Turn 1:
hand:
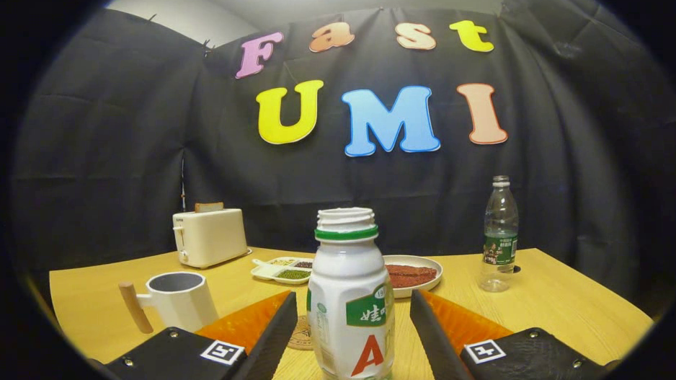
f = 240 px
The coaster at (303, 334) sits 24.9 cm from the camera.
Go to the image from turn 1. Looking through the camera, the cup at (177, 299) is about 17.5 cm away.
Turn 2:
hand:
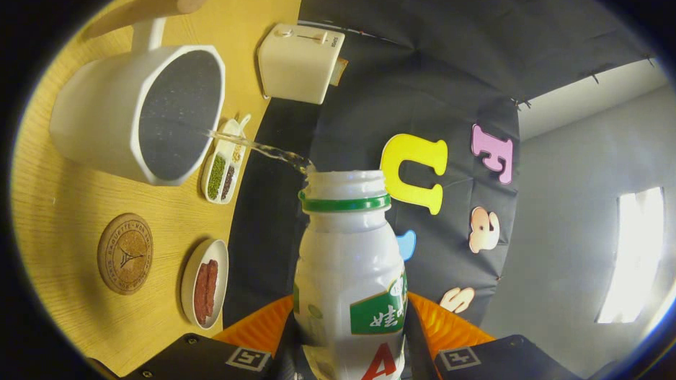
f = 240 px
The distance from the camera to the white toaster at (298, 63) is 42.1 cm.
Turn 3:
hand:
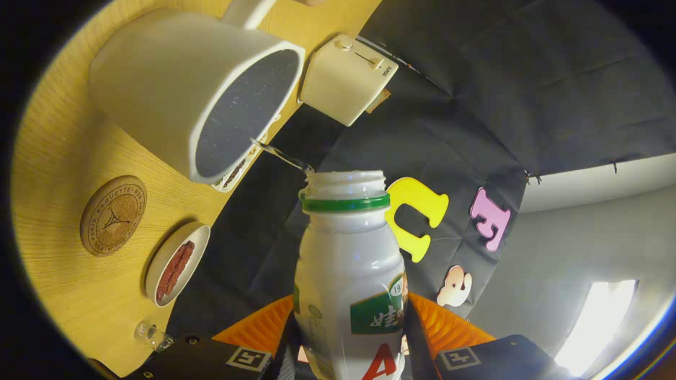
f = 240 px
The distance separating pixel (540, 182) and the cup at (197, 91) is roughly 215.7 cm.
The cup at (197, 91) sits 5.0 cm from the camera.
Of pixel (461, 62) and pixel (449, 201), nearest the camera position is pixel (461, 62).
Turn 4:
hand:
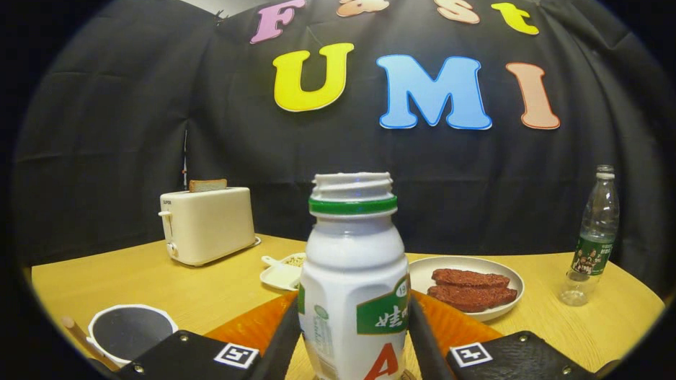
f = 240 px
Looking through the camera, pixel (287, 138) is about 85.4 cm away.
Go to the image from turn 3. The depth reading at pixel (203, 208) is 41.1 cm.
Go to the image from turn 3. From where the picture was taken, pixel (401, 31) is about 78.6 cm away.
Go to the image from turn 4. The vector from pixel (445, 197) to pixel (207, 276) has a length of 66.1 cm.
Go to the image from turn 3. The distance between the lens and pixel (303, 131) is 85.8 cm.
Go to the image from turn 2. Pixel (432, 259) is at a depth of 91.9 cm.
